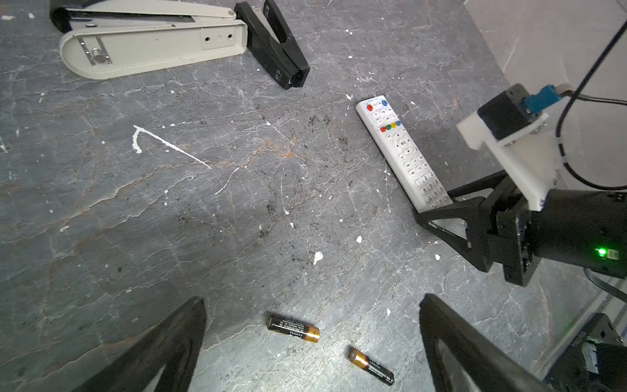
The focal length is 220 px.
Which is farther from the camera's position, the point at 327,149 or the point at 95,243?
the point at 327,149

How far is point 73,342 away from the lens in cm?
13.7

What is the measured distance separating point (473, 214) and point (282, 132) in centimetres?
21.0

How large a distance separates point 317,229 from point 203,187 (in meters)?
0.113

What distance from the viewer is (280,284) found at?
19.3 centimetres

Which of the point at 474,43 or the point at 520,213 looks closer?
the point at 520,213

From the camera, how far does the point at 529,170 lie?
19.6 centimetres

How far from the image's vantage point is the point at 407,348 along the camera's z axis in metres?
0.218

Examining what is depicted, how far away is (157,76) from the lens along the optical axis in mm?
212

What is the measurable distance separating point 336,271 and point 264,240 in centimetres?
7.7

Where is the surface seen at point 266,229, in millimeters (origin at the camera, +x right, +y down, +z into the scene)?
(-43, 38, 204)

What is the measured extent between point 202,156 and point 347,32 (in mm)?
302

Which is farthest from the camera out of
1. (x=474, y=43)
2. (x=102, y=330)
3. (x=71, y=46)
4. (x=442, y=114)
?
(x=474, y=43)

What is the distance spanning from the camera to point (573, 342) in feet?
1.031

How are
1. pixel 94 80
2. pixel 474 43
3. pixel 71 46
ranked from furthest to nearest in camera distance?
pixel 474 43, pixel 94 80, pixel 71 46

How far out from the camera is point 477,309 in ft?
0.883

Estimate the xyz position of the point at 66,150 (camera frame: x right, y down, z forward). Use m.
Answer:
(-0.187, -0.025, 0.167)

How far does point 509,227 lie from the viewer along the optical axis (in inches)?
7.16

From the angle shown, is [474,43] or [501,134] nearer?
[501,134]

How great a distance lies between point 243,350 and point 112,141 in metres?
0.188

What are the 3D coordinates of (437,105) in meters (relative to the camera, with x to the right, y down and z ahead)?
(0.221, -0.133, 0.390)

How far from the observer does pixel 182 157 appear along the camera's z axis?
19.6 cm

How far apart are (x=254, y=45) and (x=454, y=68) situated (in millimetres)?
429
